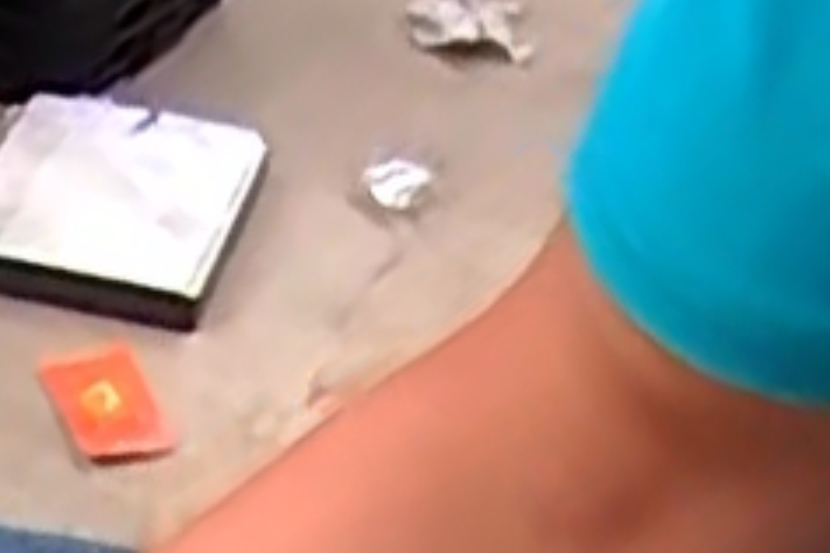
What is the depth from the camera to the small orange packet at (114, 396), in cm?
109.4
